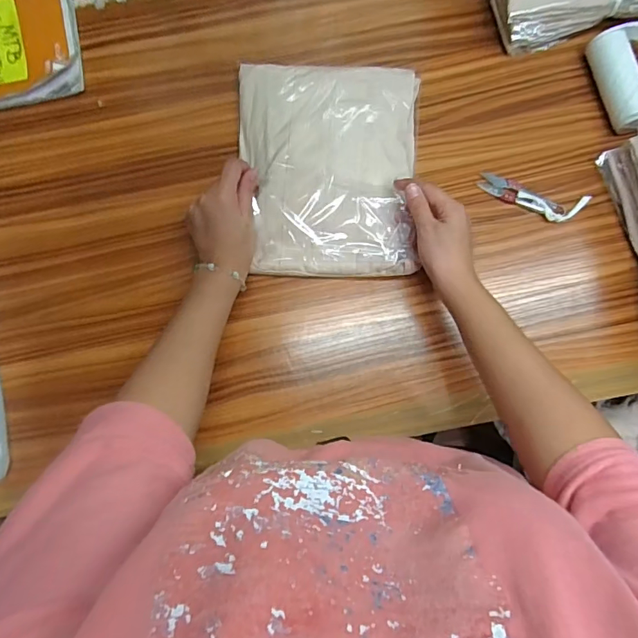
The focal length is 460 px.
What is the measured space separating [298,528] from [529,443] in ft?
0.758

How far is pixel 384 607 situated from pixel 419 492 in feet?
0.227

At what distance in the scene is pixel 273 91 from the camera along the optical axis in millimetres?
534

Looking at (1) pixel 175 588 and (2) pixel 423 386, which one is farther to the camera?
(2) pixel 423 386

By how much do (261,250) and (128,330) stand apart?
0.618ft

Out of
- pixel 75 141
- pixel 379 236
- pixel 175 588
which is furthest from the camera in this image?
pixel 75 141

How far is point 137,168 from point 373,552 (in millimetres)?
520

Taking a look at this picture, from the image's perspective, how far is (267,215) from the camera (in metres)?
0.514

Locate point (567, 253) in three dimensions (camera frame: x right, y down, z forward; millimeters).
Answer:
(286, -76, 535)

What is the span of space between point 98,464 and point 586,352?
499mm

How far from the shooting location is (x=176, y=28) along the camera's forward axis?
58.3 cm

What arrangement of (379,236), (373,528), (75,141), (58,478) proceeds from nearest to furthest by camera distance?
(373,528)
(58,478)
(379,236)
(75,141)

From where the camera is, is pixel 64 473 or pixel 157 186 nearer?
pixel 64 473

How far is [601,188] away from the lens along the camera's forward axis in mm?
538

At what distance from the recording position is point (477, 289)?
0.428m

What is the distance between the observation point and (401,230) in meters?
0.499

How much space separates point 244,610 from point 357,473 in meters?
0.110

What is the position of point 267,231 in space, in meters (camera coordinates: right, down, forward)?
(-0.058, -0.098, 0.517)

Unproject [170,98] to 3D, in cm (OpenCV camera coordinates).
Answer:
(-18.6, -27.6, 58.1)

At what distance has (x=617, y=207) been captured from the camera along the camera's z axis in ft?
1.743

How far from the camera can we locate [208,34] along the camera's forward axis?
58.2 cm

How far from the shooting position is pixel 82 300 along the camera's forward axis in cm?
54.5

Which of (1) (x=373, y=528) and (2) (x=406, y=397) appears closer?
(1) (x=373, y=528)
